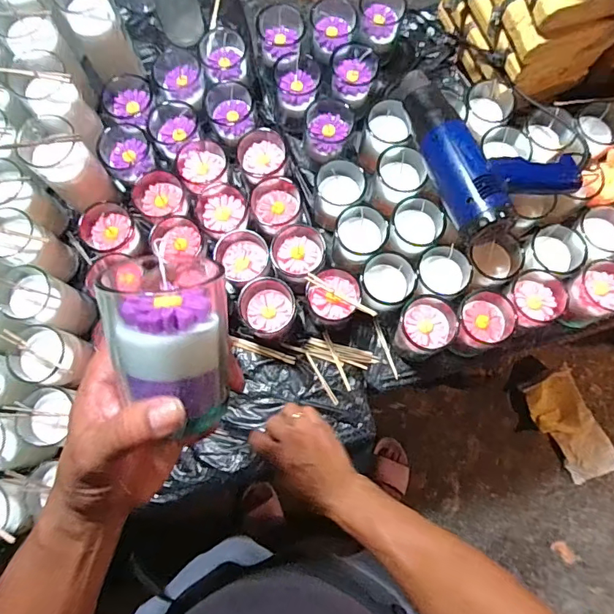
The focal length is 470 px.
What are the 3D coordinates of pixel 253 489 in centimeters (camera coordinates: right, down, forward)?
(-13.9, 48.1, 123.1)

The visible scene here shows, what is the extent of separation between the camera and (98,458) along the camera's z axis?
0.837 feet

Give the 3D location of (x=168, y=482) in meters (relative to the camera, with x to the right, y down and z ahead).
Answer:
(-0.180, 0.228, 0.609)

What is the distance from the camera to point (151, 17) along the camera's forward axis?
31.71 inches

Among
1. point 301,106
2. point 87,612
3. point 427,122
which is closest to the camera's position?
point 87,612

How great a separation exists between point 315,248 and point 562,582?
117.7cm

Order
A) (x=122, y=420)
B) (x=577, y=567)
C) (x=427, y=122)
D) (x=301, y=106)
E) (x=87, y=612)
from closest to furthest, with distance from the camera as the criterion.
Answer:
(x=122, y=420)
(x=87, y=612)
(x=427, y=122)
(x=301, y=106)
(x=577, y=567)

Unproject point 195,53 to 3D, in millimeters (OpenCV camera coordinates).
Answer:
(-164, -373, 688)

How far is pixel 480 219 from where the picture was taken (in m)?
0.539

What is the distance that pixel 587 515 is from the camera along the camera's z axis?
1264mm

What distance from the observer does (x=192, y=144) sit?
2.173 ft

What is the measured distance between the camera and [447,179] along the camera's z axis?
0.570 metres

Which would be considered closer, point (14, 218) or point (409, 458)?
point (14, 218)

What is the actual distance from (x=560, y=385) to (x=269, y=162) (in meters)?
1.064

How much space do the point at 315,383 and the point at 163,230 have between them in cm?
29.3

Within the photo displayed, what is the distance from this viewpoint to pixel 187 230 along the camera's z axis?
2.082 feet

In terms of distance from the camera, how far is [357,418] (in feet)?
2.104

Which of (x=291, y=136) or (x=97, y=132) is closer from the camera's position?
(x=97, y=132)

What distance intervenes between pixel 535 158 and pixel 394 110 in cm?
21.6

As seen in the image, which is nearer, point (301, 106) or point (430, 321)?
point (430, 321)

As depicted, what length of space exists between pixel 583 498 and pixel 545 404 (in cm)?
27.3

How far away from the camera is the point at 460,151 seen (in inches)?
22.10

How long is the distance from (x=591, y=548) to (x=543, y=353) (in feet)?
1.724
